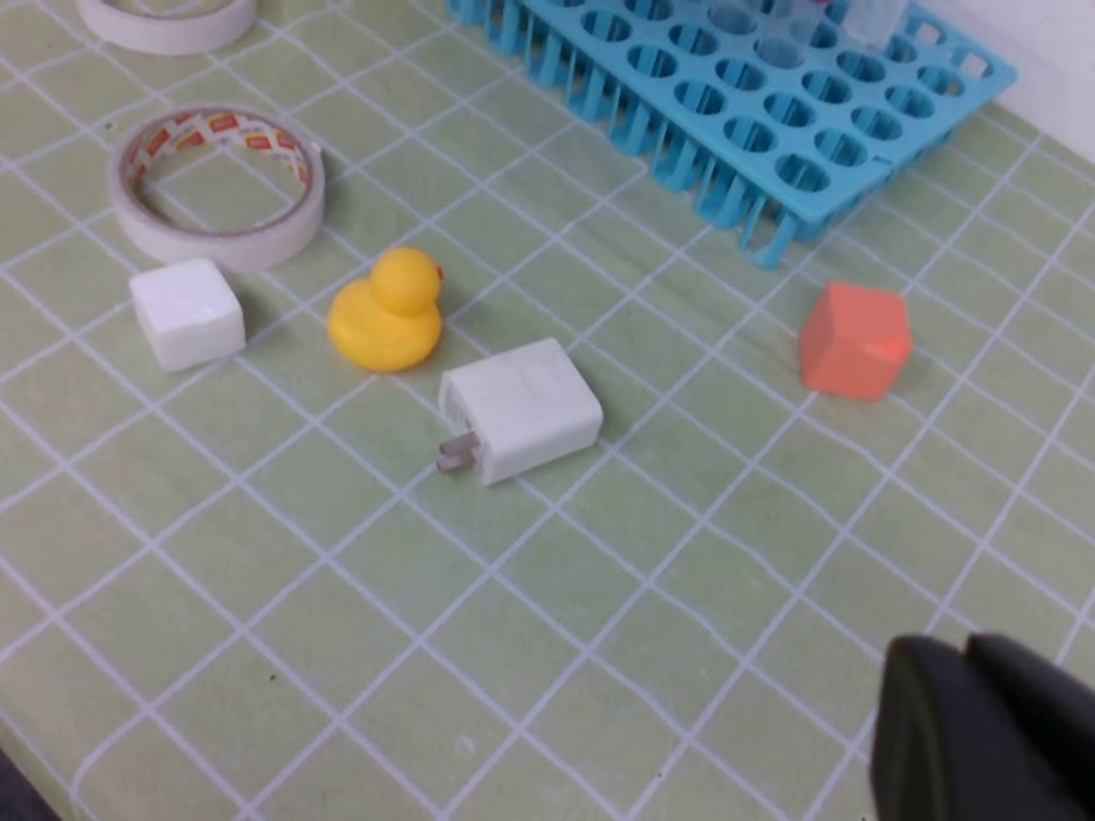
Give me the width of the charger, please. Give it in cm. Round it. 6 cm.
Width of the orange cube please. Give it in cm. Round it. 5 cm.
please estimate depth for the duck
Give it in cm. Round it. 44 cm.
